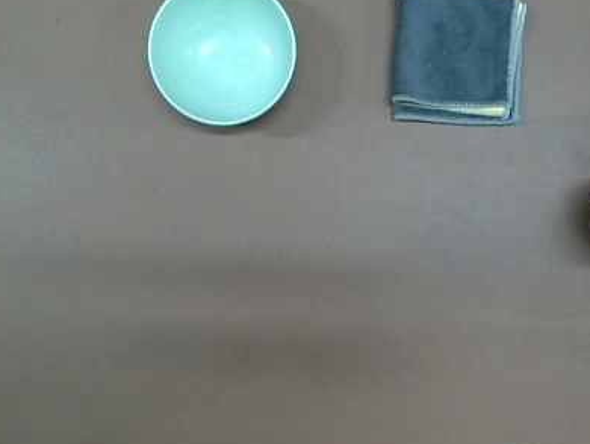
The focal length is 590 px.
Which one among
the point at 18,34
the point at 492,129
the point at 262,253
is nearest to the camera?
the point at 492,129

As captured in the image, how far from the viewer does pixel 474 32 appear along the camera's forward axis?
55.9 centimetres

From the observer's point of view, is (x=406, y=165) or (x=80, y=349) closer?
(x=406, y=165)

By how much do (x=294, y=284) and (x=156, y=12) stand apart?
1.006ft

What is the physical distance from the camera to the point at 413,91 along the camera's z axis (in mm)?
567

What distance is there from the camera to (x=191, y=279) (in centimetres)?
61.7

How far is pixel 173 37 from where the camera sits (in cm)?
58.2

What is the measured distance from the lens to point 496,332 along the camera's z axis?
0.566 metres

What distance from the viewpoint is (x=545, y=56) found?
0.558 m

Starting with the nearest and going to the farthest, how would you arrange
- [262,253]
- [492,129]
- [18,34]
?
[492,129] → [262,253] → [18,34]

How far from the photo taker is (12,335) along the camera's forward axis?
65.0 centimetres

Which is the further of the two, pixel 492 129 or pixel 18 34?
pixel 18 34

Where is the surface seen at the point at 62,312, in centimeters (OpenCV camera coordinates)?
(-23.9, 9.5, 64.0)

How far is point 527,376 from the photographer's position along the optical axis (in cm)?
56.0

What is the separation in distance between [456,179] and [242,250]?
0.227 metres

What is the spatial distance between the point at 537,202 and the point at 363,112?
195 mm

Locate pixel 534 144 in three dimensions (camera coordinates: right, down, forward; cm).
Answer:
(23.8, -7.7, 56.0)

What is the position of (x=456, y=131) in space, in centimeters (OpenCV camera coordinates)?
(16.1, -9.1, 57.2)

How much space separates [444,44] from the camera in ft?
1.848

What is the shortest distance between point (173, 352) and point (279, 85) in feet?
0.954

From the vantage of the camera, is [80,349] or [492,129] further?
[80,349]

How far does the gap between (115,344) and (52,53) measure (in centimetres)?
30.4

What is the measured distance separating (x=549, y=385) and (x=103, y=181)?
1.644 ft
